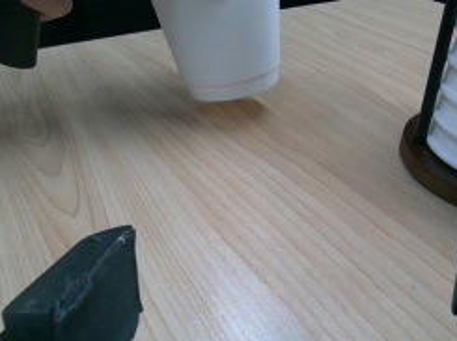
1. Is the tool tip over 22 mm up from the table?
yes
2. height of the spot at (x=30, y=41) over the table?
53 mm
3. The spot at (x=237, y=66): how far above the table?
40 mm
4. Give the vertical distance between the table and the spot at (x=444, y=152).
18 mm
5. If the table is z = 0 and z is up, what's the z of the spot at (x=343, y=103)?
0 mm
